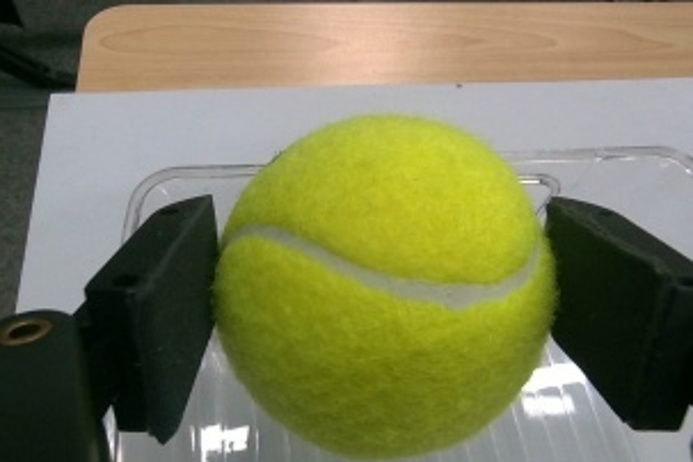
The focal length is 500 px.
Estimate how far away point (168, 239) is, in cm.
8.2
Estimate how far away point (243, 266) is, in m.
0.07
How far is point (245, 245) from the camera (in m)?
0.07
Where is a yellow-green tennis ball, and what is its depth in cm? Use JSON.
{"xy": [385, 289], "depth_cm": 6.5}
